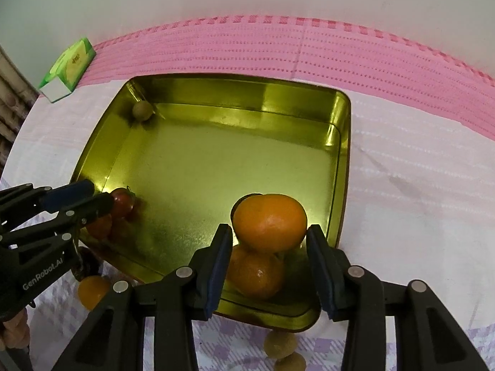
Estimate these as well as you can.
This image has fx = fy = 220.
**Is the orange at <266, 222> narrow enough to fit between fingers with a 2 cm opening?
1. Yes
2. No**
2. No

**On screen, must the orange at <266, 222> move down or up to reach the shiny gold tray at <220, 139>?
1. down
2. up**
2. up

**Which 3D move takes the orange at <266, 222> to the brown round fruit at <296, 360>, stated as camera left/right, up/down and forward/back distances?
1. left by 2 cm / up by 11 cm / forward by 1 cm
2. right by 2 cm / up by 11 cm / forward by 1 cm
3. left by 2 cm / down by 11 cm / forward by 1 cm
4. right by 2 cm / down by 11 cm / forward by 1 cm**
4. right by 2 cm / down by 11 cm / forward by 1 cm

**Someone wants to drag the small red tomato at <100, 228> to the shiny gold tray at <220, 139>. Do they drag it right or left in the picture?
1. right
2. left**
1. right

